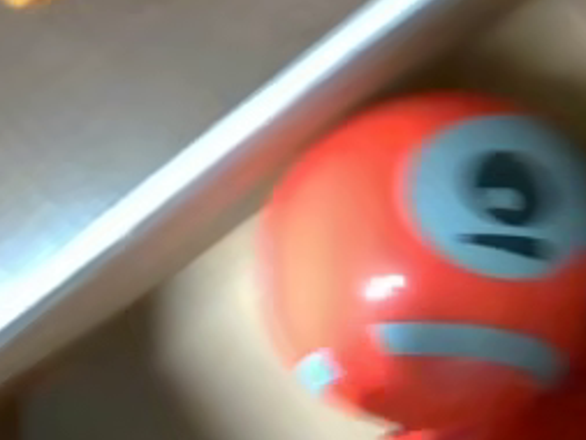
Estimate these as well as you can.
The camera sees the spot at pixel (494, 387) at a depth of 11.5 centimeters.
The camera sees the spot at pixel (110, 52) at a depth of 18.9 centimeters.
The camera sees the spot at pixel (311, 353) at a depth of 12.1 centimeters.
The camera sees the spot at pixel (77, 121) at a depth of 19.0 centimeters.
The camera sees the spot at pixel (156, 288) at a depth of 19.0 centimeters.
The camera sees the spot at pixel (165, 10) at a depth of 18.7 centimeters.
